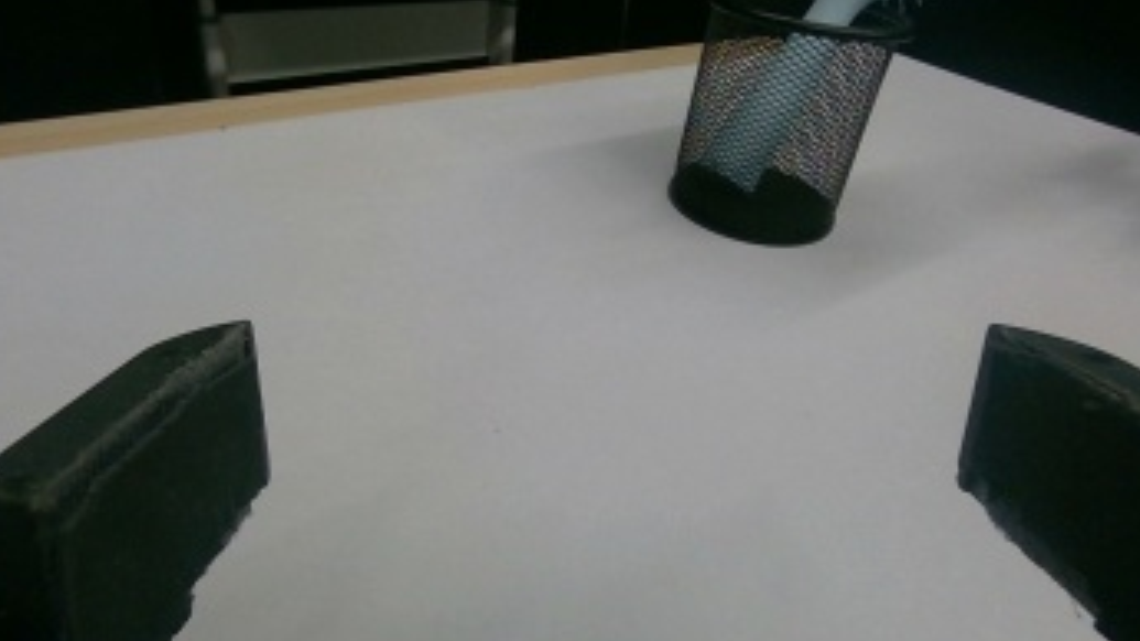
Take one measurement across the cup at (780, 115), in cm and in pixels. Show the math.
Real span ≈ 7.5 cm
Opposite edges: (690, 97), (859, 131)
Span in the image = √((859 − 690)² + (131 − 97)²) = 172 px
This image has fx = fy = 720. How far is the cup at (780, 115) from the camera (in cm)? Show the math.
Depth = focal length × real span ÷ span in the image = 720 × 7.5 ÷ 172 = 31.4 cm
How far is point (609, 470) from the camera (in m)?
0.21
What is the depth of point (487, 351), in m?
0.25
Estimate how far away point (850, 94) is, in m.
0.30
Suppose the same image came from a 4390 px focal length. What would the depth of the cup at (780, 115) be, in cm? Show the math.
Depth = focal length × real span ÷ span in the image = 4390 × 7.5 ÷ 172 = 191.4 cm
